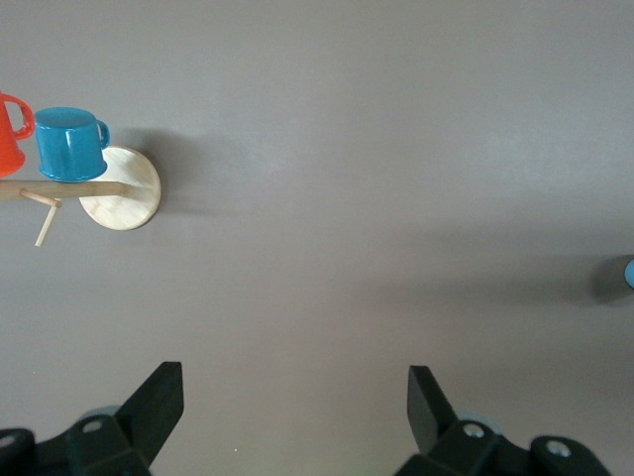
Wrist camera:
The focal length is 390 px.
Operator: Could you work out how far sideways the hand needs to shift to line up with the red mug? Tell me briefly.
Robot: Maybe 27.5 centimetres to the left.
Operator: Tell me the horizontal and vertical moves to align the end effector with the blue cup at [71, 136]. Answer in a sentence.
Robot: I'd say 27.8 centimetres to the left and 16.0 centimetres up.
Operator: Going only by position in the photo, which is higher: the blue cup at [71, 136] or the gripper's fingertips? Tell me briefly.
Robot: The blue cup at [71, 136] is higher in the photo.
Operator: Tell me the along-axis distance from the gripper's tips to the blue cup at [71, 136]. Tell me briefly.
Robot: Roughly 29.2 centimetres.
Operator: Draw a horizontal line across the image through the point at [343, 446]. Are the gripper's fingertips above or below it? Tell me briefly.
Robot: The gripper's fingertips appear above the point at [343, 446] in the image.
